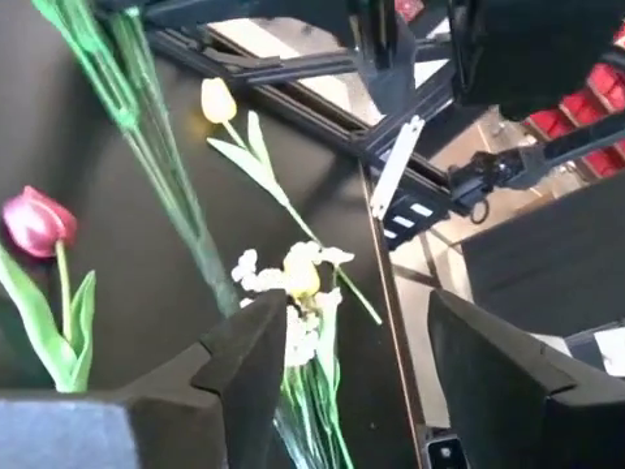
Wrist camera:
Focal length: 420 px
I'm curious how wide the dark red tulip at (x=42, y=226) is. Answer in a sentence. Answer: The width across the dark red tulip at (x=42, y=226) works out to 0.039 metres.
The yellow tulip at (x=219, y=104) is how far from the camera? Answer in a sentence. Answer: The yellow tulip at (x=219, y=104) is at a depth of 0.456 metres.
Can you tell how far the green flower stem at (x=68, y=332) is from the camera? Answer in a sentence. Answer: From the lens, the green flower stem at (x=68, y=332) is about 0.259 metres away.
